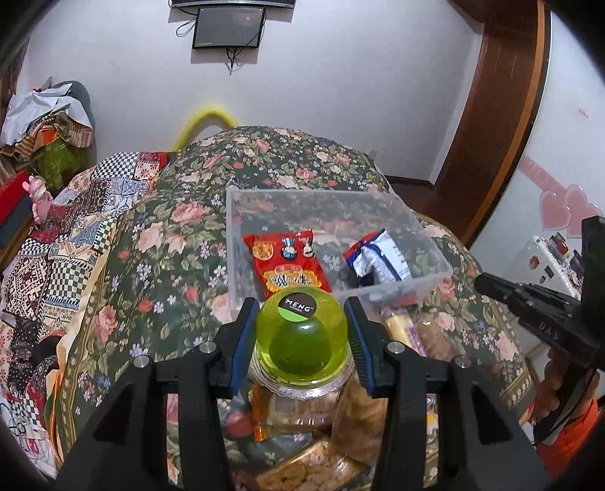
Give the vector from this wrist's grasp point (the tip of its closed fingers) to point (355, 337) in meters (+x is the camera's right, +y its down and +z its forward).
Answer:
(0.022, 0.004, -0.040)

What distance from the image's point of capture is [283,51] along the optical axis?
42.55 inches

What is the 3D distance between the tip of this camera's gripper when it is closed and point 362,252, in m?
0.177

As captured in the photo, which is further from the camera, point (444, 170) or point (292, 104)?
point (444, 170)

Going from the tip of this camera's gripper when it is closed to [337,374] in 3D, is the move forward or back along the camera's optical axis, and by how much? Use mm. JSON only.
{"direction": "back", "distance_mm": 27}

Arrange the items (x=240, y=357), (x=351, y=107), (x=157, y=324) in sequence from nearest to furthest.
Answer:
(x=240, y=357), (x=157, y=324), (x=351, y=107)

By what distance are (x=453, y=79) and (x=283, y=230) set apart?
7.572 feet

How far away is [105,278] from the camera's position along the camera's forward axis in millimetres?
259

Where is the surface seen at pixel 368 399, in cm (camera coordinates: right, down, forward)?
(4.4, 10.4, 12.5)

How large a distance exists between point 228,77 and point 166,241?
1.353 metres

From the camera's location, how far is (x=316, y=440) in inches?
5.43

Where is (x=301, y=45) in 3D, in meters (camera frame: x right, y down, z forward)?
(-0.010, -1.265, 1.072)

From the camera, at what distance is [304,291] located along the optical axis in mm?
111

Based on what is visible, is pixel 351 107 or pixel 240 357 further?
pixel 351 107

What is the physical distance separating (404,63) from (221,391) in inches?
80.37

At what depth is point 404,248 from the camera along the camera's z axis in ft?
1.064

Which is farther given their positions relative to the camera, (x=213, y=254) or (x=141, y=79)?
(x=141, y=79)

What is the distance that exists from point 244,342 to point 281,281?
0.160 meters

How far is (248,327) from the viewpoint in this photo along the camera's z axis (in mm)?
91

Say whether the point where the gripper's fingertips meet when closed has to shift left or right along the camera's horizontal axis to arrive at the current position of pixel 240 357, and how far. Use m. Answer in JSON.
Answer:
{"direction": "left", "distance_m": 0.022}

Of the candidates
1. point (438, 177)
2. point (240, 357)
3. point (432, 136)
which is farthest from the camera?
point (438, 177)

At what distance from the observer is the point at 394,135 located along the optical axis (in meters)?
1.741

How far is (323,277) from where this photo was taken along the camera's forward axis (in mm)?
271

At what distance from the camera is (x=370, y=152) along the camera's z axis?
1.826 m

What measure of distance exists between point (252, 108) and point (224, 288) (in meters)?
1.441

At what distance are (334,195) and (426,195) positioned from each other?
2.251 metres

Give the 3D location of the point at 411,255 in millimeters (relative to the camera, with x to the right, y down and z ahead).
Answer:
(157, 17, 310)
